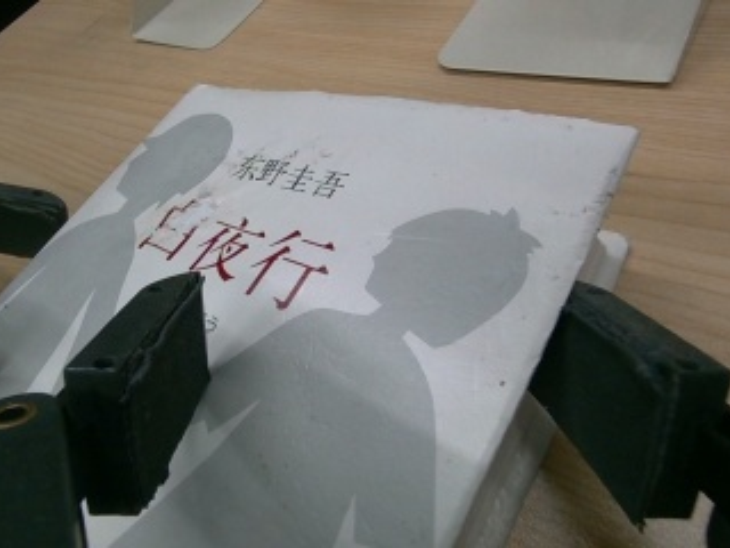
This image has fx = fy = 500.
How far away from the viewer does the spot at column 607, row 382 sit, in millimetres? about 73mm
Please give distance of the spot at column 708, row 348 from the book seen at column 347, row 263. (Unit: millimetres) about 89mm
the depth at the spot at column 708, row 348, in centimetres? about 12.1cm
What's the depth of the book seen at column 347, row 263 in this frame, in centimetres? about 9.6cm
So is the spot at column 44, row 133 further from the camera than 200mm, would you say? yes
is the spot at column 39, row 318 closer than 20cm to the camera yes
